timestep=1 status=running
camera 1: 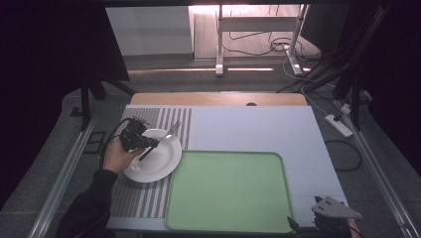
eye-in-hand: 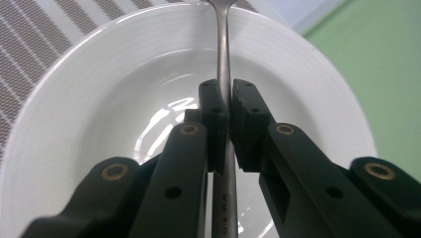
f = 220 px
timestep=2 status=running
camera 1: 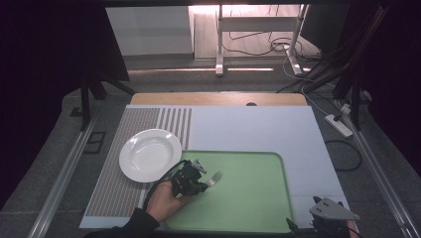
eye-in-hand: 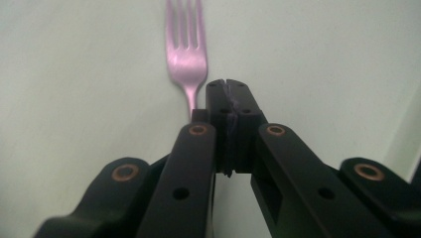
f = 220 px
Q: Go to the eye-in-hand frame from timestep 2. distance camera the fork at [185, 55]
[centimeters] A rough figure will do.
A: Around 13 centimetres.
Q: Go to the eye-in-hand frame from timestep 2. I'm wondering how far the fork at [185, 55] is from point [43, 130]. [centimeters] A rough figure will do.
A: Somewhere around 9 centimetres.
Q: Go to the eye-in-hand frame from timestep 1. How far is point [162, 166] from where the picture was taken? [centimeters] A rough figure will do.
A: 6 centimetres.
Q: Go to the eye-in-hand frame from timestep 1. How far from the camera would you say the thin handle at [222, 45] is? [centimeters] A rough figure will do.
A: About 12 centimetres.
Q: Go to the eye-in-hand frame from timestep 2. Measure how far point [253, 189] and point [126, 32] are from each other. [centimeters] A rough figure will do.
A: Approximately 11 centimetres.
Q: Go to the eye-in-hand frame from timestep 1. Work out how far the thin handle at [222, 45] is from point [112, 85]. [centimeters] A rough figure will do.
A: Looks like 7 centimetres.
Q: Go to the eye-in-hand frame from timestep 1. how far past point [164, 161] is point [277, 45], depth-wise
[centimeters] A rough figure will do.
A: Estimated 8 centimetres.
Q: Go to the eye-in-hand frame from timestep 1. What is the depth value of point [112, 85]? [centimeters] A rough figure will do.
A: The depth is 13 centimetres.
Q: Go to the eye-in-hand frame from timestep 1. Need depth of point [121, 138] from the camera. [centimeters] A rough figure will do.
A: Roughly 14 centimetres from the viewpoint.
